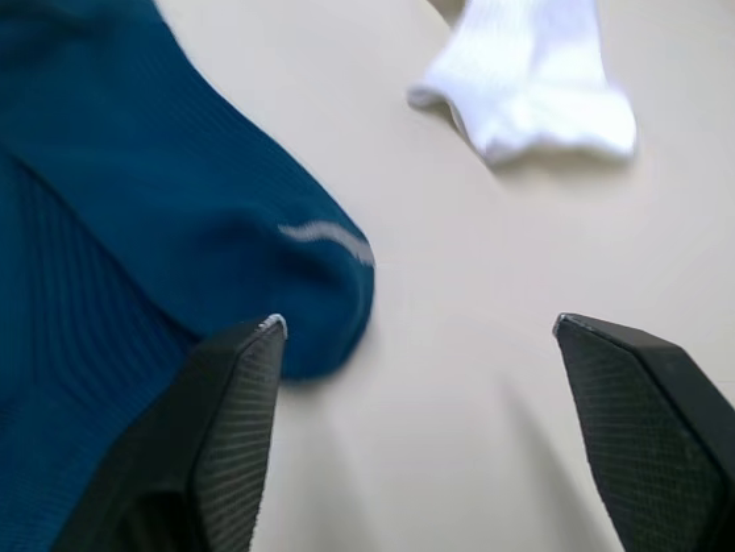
(1) In the actual world, the surface at (282,175) is how far from the surface at (149,62)?
Solution: I'd say 80 mm.
(2) How far does the camera sit from the surface at (282,175)?
Solution: Roughly 181 mm.
(3) How far is the surface at (57,136) from me, looking through this camera?
Solution: Looks like 181 mm.
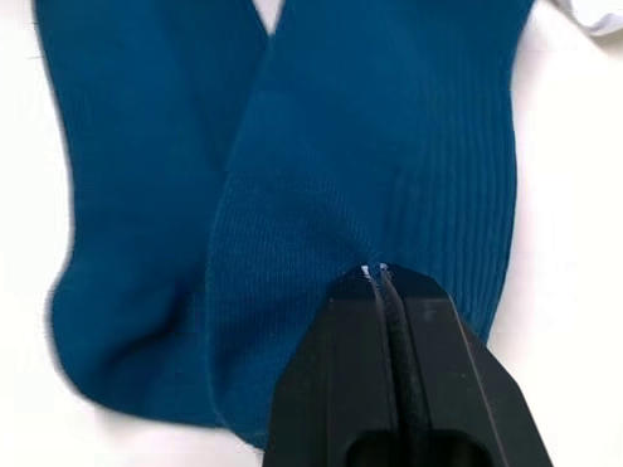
(4) In the actual world, the surface at (530,319) is how far from the surface at (11,403)?
Solution: I'd say 136 mm.
(5) How far does the camera sit from the surface at (40,71)?
Solution: Roughly 172 mm.
(6) How far is the surface at (384,127) from me, looking through this camera?
Solution: Looks like 135 mm.
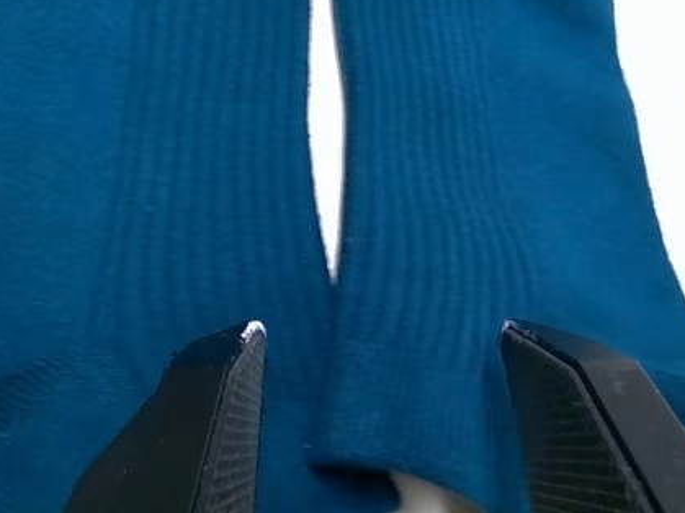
(7) In the actual world, the surface at (402,154) is how far from the surface at (232,242)?
Solution: I'd say 38 mm.
(8) How far does the camera sit from the surface at (244,428)?
Solution: Roughly 76 mm.
(9) How far is the surface at (157,18) from me, looking through this camera?
Solution: Looks like 118 mm.
